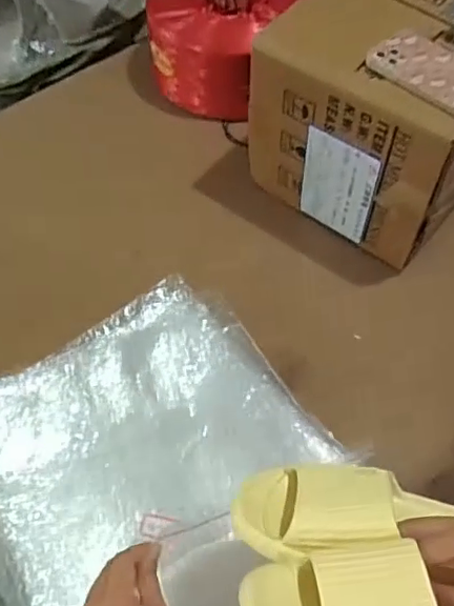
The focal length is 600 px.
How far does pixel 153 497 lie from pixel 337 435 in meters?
0.246

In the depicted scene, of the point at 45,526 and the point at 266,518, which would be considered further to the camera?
the point at 45,526

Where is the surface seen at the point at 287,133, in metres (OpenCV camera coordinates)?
(0.079, -0.216, 0.805)

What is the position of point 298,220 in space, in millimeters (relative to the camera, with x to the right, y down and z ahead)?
(108, -120, 906)

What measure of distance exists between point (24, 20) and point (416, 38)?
0.701m

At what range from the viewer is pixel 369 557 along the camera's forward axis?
399mm

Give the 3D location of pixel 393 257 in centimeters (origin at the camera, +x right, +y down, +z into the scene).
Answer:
(23.4, -6.2, 84.3)

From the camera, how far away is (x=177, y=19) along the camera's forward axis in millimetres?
962

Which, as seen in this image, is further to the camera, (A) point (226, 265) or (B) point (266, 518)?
(A) point (226, 265)

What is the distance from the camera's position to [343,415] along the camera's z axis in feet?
2.457

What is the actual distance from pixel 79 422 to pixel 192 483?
5.86 inches

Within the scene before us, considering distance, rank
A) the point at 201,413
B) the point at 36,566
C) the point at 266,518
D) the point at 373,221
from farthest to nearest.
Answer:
the point at 373,221, the point at 201,413, the point at 36,566, the point at 266,518

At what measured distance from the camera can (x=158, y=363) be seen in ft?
2.366

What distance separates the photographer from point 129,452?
0.669 metres

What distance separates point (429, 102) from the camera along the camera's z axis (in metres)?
0.676

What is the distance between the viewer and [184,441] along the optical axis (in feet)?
2.221

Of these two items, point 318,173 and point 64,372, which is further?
point 318,173

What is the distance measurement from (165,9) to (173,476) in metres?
0.701

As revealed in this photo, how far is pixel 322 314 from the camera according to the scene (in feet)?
2.624

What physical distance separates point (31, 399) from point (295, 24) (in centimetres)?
53.8

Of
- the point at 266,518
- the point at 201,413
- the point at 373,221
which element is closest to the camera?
the point at 266,518

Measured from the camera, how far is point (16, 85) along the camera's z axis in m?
1.092

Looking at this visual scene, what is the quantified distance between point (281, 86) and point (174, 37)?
282mm
